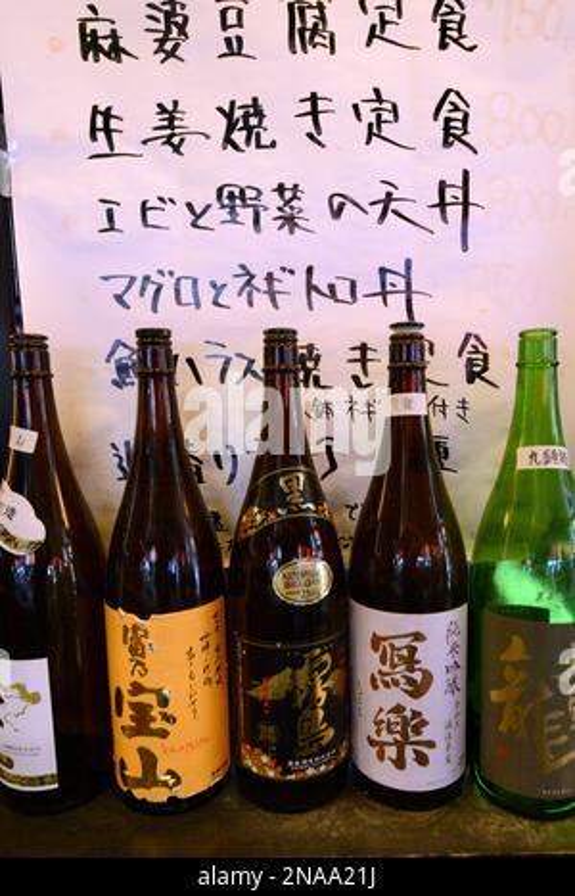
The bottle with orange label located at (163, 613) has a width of 0.095 metres.
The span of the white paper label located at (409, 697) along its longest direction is 0.143 metres.
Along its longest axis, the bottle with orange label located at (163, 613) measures 0.397 metres.
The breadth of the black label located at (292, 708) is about 0.108 metres.
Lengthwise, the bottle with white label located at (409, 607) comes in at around 0.400 metres.
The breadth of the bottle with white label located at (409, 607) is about 0.095 metres.
